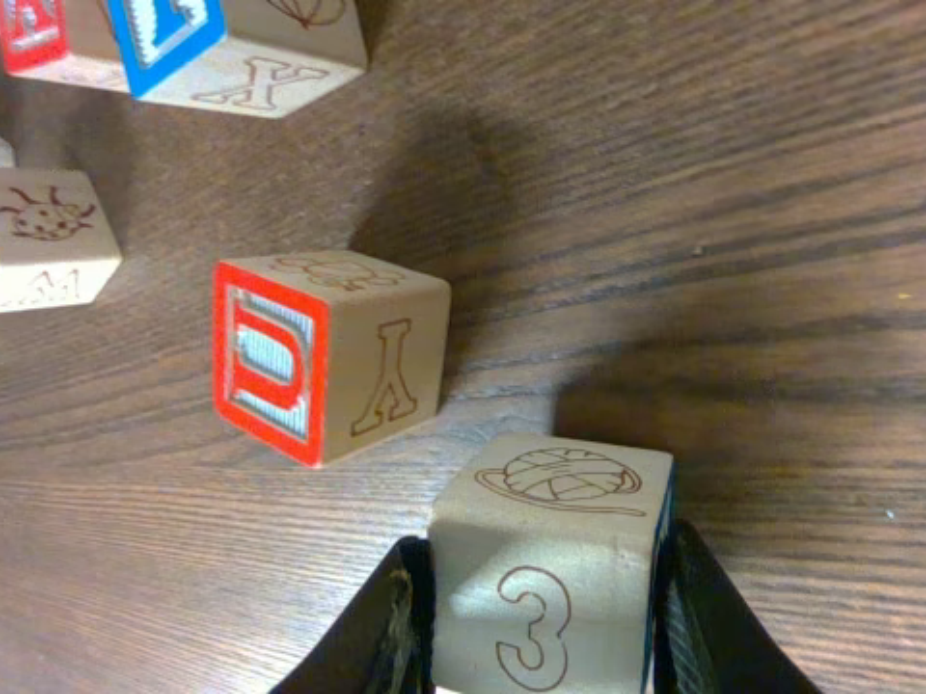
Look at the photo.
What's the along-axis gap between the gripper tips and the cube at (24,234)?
9.2 centimetres.
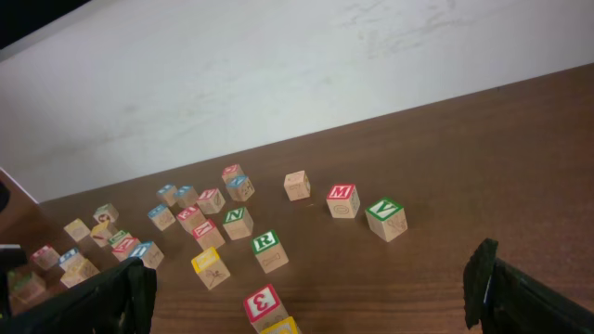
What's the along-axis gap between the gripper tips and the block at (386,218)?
18.8 centimetres.
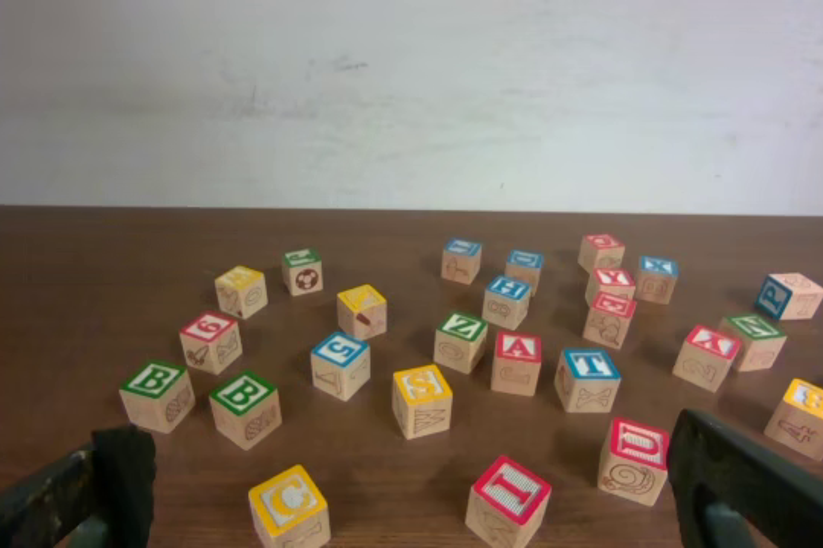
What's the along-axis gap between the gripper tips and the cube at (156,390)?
16.9 centimetres.
